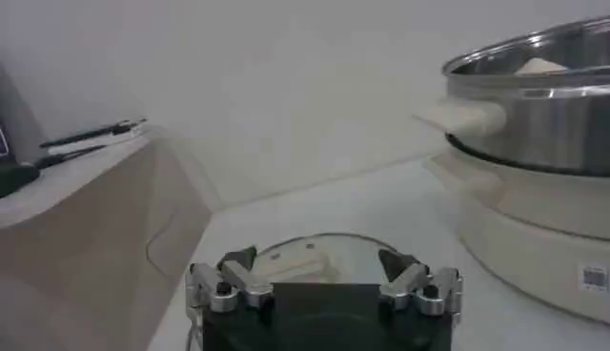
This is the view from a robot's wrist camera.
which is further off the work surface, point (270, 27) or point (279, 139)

Point (270, 27).

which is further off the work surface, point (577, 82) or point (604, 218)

Point (577, 82).

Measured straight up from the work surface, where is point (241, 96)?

About 22.5 cm.

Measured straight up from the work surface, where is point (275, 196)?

About 0.0 cm.

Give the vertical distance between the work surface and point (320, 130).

About 11.7 cm.

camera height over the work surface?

About 28.9 cm.

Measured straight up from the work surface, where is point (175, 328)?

About 0.0 cm.

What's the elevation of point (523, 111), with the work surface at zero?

About 19.8 cm.

